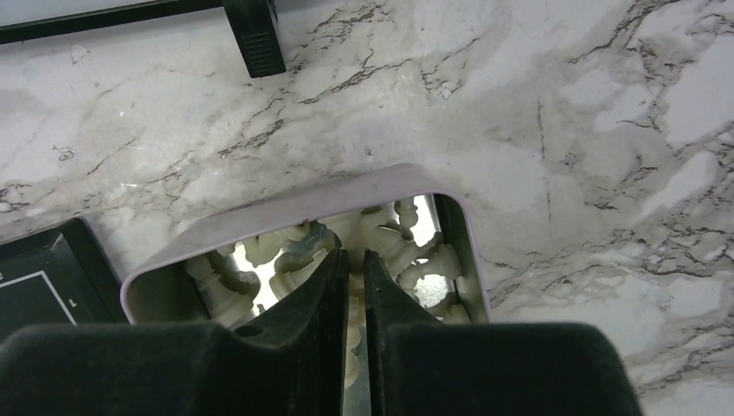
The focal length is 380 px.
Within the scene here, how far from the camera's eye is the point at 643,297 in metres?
0.19

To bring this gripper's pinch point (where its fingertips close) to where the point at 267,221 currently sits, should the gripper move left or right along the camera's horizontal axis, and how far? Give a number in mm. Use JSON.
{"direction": "left", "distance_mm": 29}

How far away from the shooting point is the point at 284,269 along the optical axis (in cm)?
15.9

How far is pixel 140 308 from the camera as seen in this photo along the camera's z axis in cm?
12.4

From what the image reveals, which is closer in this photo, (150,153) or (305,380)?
(305,380)

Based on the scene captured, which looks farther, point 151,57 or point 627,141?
point 627,141

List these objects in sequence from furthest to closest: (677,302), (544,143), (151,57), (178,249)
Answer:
(677,302) > (544,143) > (151,57) > (178,249)

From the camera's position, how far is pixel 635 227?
17.9 cm

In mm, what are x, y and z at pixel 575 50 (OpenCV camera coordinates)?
(86, -66, 155)

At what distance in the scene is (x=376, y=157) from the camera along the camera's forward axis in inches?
6.34

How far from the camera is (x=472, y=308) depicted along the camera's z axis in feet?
0.52

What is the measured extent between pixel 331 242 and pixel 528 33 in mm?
117

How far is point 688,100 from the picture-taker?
0.16m

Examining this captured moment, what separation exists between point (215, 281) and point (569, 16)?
0.600ft

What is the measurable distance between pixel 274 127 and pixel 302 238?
1.85 inches

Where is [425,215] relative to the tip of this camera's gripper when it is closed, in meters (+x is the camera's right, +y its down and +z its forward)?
(0.030, -0.017, 0.017)

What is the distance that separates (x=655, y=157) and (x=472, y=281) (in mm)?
108

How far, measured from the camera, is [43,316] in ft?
0.50

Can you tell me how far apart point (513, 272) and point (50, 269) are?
19.9 centimetres

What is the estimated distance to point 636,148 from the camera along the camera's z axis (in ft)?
0.55

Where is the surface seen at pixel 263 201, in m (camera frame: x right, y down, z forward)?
(-0.046, -0.004, 0.163)

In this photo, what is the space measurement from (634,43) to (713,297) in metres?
0.14

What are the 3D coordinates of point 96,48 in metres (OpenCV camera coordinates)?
(-0.104, -0.062, 0.142)

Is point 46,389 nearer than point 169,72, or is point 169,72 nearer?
point 46,389

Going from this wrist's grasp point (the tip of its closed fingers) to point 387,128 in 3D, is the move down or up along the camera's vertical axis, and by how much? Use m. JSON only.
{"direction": "up", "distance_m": 0.053}

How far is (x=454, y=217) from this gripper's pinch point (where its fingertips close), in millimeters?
42

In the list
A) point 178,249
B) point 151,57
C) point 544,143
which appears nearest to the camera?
point 178,249
